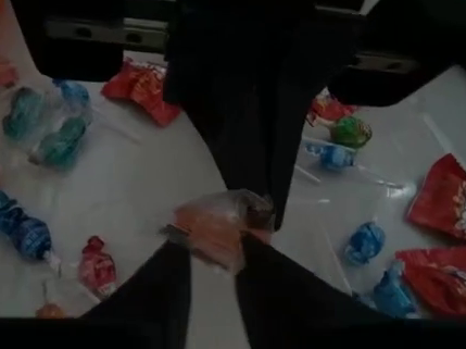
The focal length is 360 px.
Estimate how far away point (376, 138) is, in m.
0.33
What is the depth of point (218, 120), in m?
0.14
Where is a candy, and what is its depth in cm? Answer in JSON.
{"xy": [367, 239], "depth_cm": 23.7}
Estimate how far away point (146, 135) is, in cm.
28.9
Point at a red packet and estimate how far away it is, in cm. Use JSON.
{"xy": [464, 207], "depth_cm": 27.4}
